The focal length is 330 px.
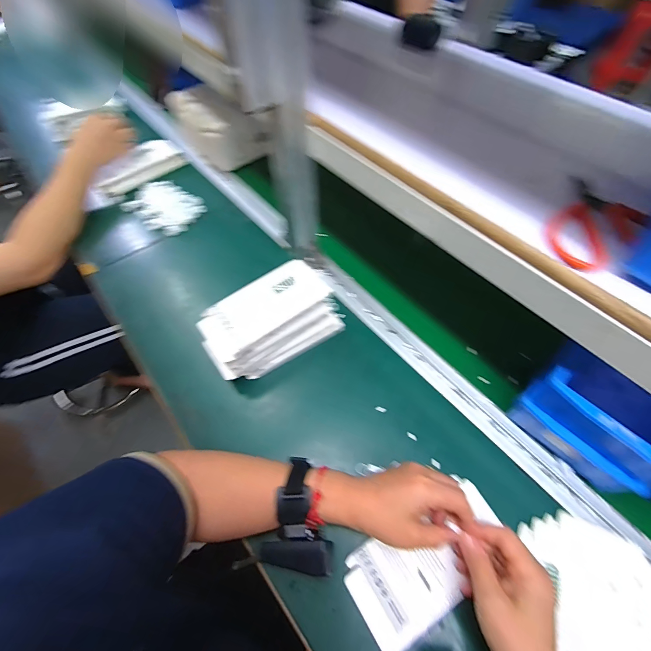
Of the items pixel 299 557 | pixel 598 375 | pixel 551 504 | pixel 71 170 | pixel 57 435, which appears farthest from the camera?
pixel 57 435

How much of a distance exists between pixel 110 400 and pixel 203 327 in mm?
936

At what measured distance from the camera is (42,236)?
55.8cm

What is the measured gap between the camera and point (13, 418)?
2.938 ft

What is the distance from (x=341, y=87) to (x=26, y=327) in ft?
2.77

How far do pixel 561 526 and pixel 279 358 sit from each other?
1.245 ft

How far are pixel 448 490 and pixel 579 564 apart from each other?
0.546ft

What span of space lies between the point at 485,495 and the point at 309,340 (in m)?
0.29

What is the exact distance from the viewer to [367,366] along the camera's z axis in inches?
18.57

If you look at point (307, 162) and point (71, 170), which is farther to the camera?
point (71, 170)

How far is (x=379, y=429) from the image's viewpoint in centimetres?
42.2

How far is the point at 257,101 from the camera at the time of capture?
346 mm

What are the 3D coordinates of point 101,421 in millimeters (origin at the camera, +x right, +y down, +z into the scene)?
(-719, 307, 1050)

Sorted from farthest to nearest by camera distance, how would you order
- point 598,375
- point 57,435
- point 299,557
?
1. point 57,435
2. point 598,375
3. point 299,557

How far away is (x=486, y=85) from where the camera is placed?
0.48m

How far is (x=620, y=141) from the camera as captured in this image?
384 millimetres

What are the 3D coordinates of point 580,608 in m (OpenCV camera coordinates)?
(0.247, 0.275, 0.317)

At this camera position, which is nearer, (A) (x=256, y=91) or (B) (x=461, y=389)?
(A) (x=256, y=91)

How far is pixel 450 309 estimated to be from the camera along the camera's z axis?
0.65 m

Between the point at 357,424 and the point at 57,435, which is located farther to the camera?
the point at 57,435

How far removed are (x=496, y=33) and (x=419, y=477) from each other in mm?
2726

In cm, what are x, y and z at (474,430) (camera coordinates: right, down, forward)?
(19.3, 13.6, 42.1)

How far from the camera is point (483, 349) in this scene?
0.60 m
